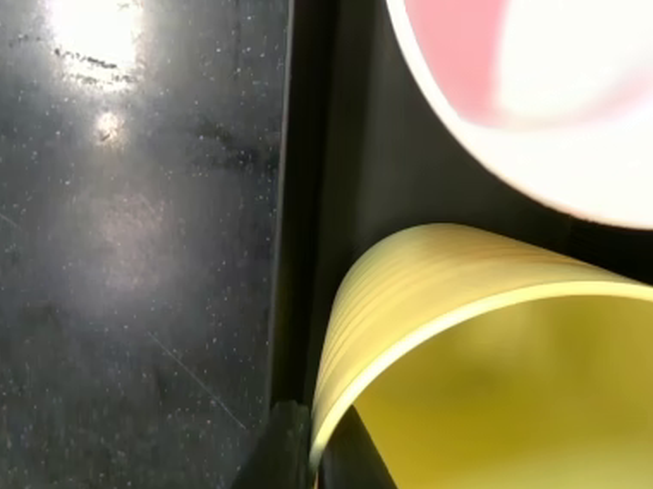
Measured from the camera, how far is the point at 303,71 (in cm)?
14.7

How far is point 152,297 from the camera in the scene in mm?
164

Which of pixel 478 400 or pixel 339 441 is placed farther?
pixel 478 400

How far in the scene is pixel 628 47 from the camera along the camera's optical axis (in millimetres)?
151

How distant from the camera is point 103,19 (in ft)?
0.481

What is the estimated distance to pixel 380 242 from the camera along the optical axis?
0.159m

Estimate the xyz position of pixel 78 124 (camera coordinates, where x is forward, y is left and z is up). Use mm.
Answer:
(152, 69, 34)

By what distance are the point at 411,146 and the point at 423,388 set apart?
0.070m

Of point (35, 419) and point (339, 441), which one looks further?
point (35, 419)

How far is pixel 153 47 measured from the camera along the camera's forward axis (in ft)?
0.486

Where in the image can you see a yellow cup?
(571, 421)

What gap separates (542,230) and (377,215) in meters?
0.047

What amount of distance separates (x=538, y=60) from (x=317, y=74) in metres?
0.059

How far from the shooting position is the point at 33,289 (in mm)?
163

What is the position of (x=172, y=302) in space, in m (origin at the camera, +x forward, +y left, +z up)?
(0.165, 0.047, -0.018)

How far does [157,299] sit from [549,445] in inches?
4.42

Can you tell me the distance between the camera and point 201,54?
0.148 metres
